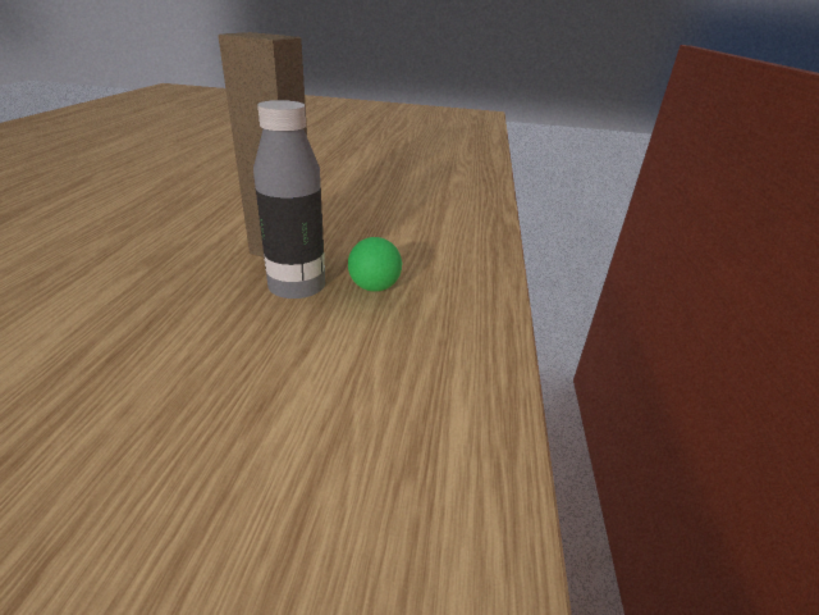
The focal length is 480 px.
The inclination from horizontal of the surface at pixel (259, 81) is 90°.
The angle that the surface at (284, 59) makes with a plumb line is 0°.
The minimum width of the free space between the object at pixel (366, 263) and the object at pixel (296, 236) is 19 millimetres.
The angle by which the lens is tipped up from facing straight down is 57°.
